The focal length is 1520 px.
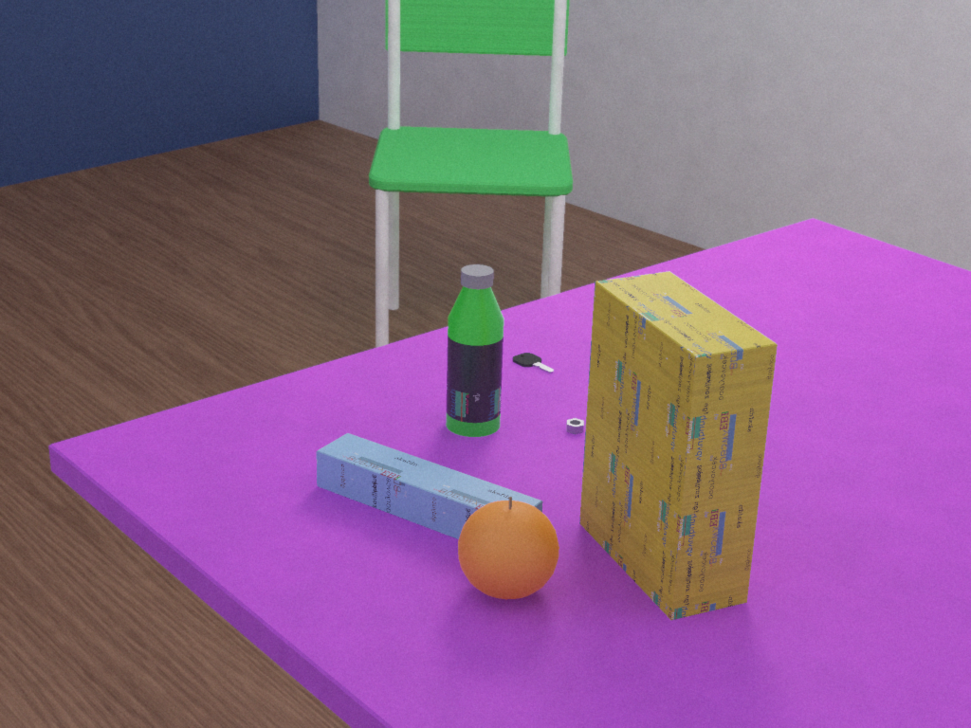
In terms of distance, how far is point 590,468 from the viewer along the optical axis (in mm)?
1264

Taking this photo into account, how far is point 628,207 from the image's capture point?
440.0 cm

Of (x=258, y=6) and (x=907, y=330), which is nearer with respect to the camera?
(x=907, y=330)

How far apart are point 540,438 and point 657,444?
30.6cm

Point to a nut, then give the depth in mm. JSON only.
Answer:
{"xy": [575, 426], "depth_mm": 1451}

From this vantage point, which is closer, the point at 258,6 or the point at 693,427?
the point at 693,427

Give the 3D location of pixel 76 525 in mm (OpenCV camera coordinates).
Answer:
(-750, 296, 2780)

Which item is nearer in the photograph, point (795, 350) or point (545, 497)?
point (545, 497)

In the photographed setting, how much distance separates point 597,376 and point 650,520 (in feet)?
0.417

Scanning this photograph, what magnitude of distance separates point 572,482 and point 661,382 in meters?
0.261

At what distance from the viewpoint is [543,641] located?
3.741ft

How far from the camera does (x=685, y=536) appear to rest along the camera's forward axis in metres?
1.141

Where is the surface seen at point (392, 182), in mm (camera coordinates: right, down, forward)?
(-199, -387, 3226)

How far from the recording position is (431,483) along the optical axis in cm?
128.2

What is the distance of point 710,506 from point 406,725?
0.281 meters

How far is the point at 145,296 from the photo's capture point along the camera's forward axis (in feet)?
12.465

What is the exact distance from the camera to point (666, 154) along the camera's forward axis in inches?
167.07

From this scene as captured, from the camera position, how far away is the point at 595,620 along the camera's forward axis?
1.167m
